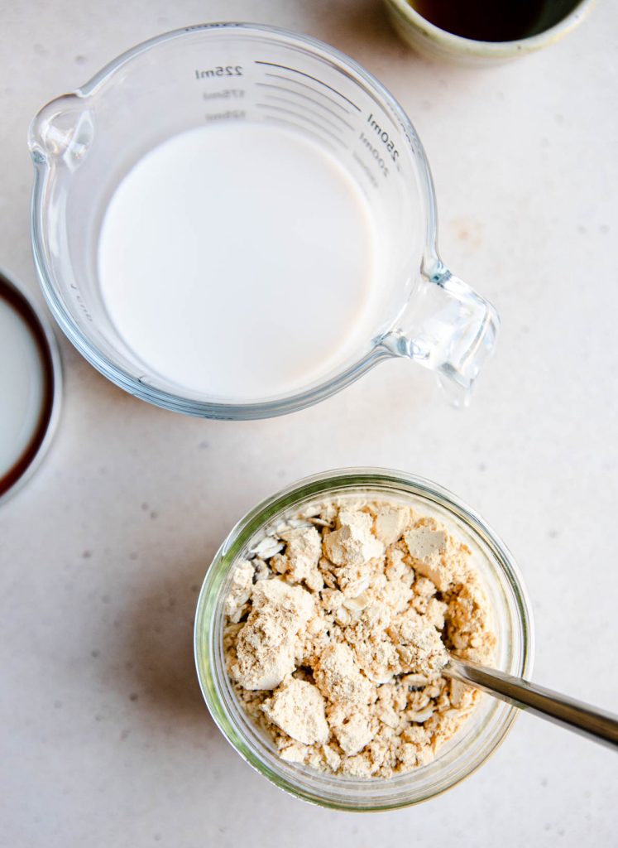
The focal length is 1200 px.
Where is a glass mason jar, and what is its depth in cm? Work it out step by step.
Position in the image: (475, 725)
Endpoints: (309, 799), (429, 481)
Apparent size = sqrt((429 - 309)**2 + (799 - 481)**2) = 340 px
Real size ~ 8.7 cm
Depth = focal length * real size / apparent size = 1200 * 8.7 / 340 = 30.7 cm
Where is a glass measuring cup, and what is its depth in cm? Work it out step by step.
Position in the image: (252, 95)
Endpoints: (39, 115), (493, 309)
Apparent size = sqrt((493 - 39)**2 + (309 - 115)**2) = 494 px
Real size ~ 13.1 cm
Depth = focal length * real size / apparent size = 1200 * 13.1 / 494 = 31.8 cm
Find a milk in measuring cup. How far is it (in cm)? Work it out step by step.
Position in the image: (238, 261)
Endpoints: (108, 208), (371, 315)
Apparent size = sqrt((371 - 108)**2 + (315 - 208)**2) = 284 px
Real size ~ 7.6 cm
Depth = focal length * real size / apparent size = 1200 * 7.6 / 284 = 32.1 cm
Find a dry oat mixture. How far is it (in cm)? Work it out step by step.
Position in the image: (356, 635)
Endpoints: (346, 773), (364, 503)
Apparent size = sqrt((364 - 346)**2 + (773 - 503)**2) = 271 px
Real size ~ 6.8 cm
Depth = focal length * real size / apparent size = 1200 * 6.8 / 271 = 30.1 cm
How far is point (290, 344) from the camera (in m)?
0.323
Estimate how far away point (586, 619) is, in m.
0.349
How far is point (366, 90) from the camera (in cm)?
31.6
